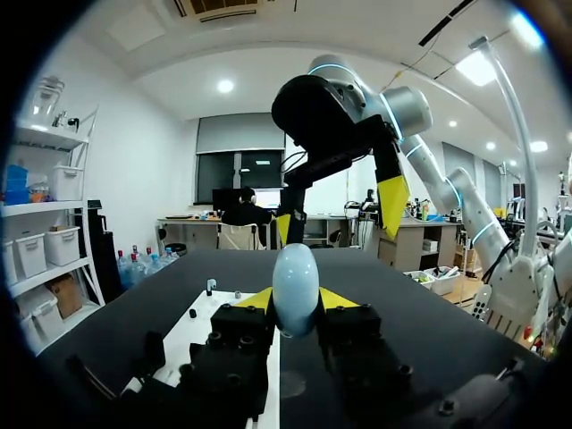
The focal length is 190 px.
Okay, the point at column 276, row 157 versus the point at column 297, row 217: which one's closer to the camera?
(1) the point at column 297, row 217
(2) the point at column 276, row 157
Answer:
1
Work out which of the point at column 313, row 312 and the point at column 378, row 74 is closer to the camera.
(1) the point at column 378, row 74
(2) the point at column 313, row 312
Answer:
2
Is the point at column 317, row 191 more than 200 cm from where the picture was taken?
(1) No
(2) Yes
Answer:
2
